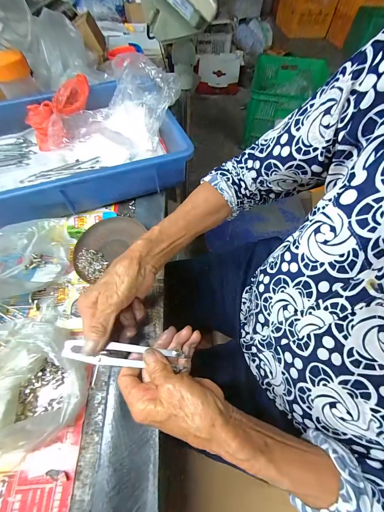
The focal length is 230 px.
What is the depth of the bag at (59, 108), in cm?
45.5
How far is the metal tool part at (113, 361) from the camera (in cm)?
23.6
